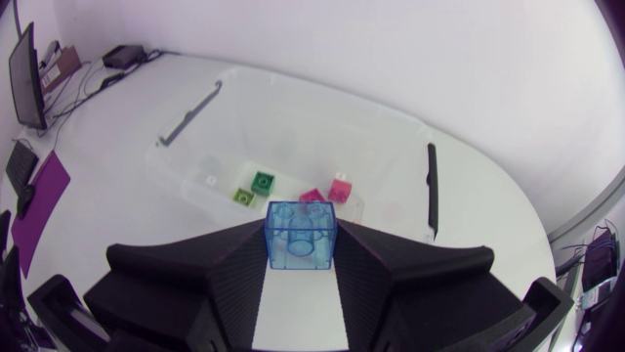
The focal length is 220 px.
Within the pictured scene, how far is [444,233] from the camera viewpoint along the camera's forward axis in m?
0.347

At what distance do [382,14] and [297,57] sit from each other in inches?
10.00

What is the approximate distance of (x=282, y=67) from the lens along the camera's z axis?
23.17 inches

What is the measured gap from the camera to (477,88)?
1.298 ft

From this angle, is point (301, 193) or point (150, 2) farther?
point (150, 2)

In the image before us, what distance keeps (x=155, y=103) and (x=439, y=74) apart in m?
0.727

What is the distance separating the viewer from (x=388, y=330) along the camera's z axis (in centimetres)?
3.7

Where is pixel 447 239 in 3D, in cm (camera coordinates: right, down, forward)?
(27.3, 14.1, 34.0)

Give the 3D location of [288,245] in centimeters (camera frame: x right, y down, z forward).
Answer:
(-0.7, 3.6, 9.5)

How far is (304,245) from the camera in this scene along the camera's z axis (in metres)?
0.095

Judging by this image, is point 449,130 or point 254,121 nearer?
point 254,121

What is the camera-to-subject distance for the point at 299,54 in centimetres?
53.7

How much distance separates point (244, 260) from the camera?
0.063m

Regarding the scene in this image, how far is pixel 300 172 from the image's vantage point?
1.237 ft

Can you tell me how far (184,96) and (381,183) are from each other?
0.517 meters

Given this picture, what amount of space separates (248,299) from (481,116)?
2.112ft

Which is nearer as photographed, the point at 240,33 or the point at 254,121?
the point at 254,121
